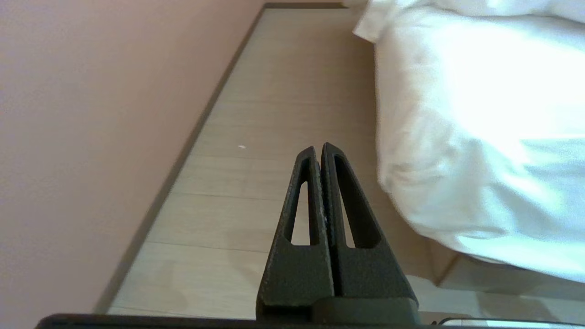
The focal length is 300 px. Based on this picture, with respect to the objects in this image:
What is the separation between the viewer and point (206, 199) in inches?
40.33

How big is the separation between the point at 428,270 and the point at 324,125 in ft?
2.264

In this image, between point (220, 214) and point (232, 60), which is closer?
point (220, 214)

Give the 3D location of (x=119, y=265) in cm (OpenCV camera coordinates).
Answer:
(-48.5, 26.6, 82.6)

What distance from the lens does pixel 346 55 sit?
1.689m

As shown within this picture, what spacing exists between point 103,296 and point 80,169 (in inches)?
13.37

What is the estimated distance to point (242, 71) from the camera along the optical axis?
5.250 ft

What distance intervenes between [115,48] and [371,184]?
34.10 inches

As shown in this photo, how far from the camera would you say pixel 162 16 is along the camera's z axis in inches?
38.16

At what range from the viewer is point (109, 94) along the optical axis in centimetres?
75.8

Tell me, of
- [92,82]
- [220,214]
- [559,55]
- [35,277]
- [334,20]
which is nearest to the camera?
[559,55]

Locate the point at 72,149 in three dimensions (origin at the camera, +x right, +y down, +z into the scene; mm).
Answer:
(-491, -47, 659)

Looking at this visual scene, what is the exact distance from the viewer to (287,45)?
179.7 cm

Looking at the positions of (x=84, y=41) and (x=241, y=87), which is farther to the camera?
(x=241, y=87)

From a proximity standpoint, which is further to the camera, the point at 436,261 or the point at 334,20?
the point at 334,20

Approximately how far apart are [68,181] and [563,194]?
3.022 feet

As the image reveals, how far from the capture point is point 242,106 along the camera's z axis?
4.547 ft

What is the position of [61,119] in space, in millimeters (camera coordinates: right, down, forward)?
(-492, -108, 627)

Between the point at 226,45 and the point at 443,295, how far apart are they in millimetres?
1427

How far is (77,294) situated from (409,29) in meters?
0.962

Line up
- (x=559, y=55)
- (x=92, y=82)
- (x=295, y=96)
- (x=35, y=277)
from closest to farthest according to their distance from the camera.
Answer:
(x=559, y=55) < (x=35, y=277) < (x=92, y=82) < (x=295, y=96)

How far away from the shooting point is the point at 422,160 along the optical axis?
464 millimetres

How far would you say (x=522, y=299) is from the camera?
0.766 metres
